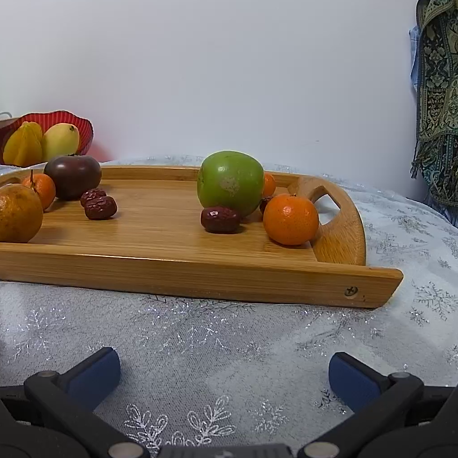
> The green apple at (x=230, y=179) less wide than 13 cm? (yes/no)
Yes.
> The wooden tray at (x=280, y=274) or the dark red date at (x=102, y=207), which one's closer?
The wooden tray.
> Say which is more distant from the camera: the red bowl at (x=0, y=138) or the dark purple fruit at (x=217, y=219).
The red bowl.
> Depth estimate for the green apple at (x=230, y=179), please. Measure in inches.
10.0 in.
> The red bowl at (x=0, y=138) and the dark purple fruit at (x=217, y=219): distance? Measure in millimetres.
589 mm.
